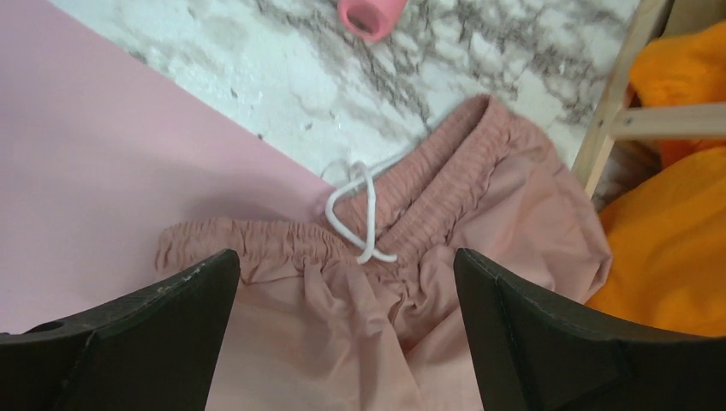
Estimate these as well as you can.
Sharing only one half of the picture, right or left, which half would mostly show the plain orange garment at (661,291)?
=> Right.
Suppose the photo fades out column by column, beginning on the left. Is the plain orange garment at (661,291) gone before the middle of the picture?
=> No.
